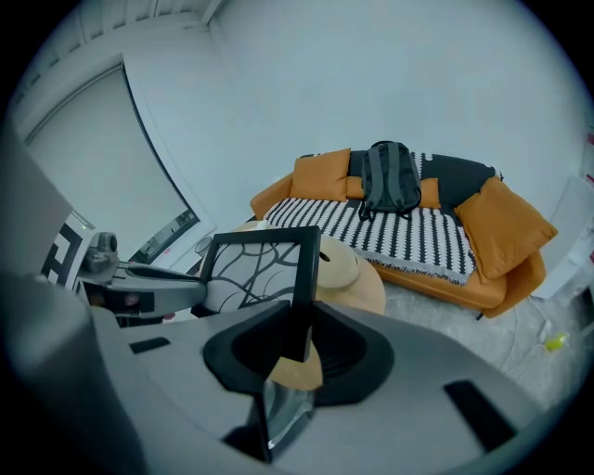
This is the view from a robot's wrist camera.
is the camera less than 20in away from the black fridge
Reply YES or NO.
black fridge not visible
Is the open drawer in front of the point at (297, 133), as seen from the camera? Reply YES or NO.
not in frame
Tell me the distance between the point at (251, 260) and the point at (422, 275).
25.6in
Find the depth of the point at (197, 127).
39.7in
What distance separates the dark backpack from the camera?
27.0in
